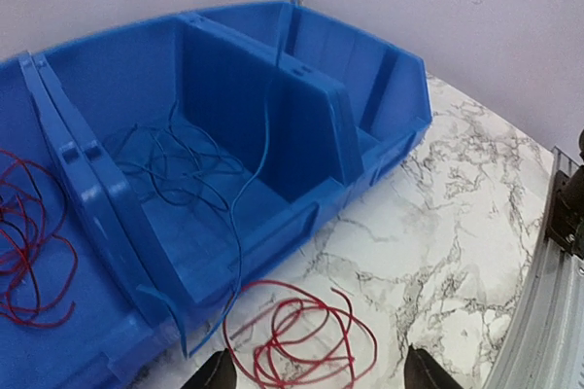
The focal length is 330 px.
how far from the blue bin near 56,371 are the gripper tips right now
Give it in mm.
121
